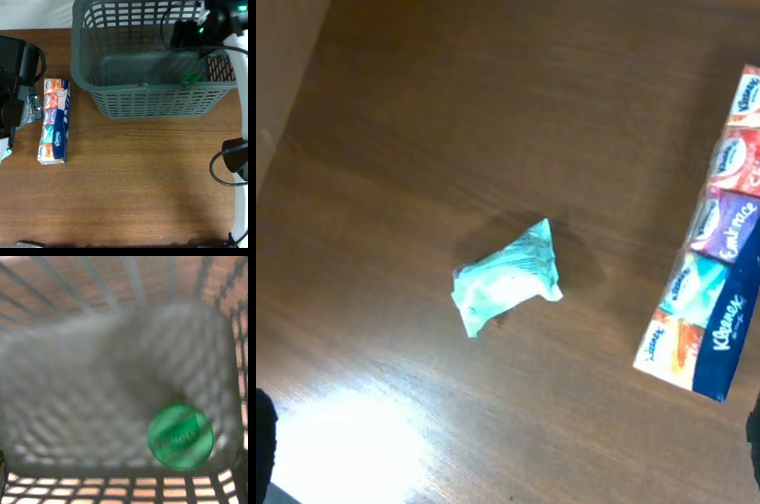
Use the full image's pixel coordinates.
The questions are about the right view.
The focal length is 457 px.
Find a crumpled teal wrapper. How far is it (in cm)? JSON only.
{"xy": [505, 274], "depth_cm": 42.8}
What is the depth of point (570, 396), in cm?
43.7
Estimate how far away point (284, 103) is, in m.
0.592
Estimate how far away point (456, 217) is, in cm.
50.0
